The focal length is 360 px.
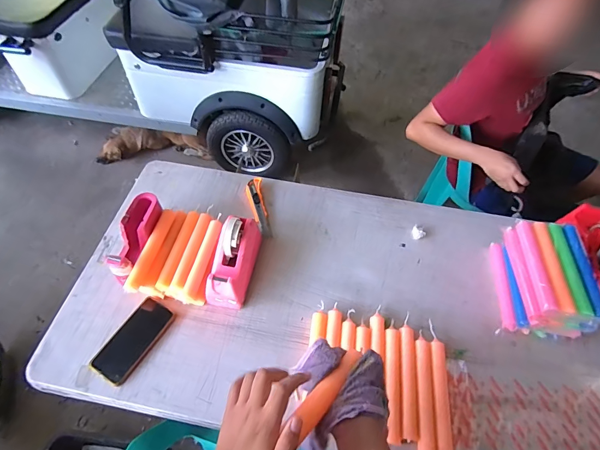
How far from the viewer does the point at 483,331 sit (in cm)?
73.9

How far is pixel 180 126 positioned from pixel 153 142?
0.269 metres

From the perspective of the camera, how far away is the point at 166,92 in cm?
161.8

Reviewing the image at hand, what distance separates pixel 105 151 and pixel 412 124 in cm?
159.1

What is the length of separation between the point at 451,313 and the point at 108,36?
5.150 feet

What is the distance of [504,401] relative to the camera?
662mm

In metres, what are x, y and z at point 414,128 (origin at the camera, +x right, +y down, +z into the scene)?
(0.363, -0.308, 1.153)

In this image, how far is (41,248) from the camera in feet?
5.269

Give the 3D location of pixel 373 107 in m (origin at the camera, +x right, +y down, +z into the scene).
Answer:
(0.459, -0.733, 2.262)

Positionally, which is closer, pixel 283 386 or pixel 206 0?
pixel 283 386

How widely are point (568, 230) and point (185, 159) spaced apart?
70.33 inches

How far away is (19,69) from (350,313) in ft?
6.602

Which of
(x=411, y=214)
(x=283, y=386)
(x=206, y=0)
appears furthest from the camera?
(x=206, y=0)

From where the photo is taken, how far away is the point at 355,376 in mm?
463

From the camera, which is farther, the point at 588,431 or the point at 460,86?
the point at 460,86

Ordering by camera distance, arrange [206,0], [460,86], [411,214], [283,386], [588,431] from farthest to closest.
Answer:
1. [206,0]
2. [460,86]
3. [411,214]
4. [588,431]
5. [283,386]

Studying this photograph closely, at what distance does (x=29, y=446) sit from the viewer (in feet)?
3.766

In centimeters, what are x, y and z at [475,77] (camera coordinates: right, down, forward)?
(50.7, -42.7, 105.4)

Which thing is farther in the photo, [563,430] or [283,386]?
[563,430]

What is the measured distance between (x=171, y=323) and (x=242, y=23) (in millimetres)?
1092

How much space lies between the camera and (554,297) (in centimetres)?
65.1

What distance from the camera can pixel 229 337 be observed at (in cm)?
70.3

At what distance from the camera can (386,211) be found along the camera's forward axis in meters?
0.913
